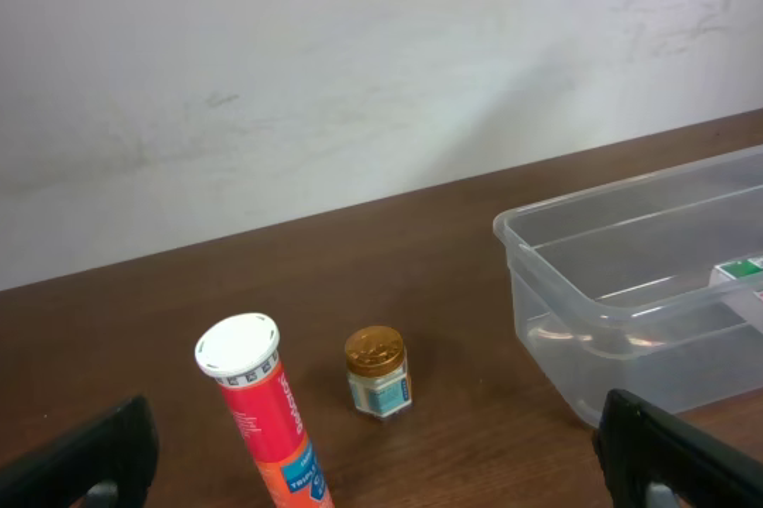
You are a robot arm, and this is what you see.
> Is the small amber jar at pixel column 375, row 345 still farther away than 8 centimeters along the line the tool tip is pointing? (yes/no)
Yes
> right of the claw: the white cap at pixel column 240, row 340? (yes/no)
No
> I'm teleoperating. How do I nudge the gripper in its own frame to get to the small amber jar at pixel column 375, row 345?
4 millimeters to the left, 109 millimeters down, 168 millimeters forward
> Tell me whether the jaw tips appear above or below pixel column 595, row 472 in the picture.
Above
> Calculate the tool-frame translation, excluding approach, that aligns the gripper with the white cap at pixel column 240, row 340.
54 millimeters to the left, 36 millimeters down
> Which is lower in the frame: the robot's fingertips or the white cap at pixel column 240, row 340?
The robot's fingertips
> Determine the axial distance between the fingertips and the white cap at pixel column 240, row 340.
74 millimeters
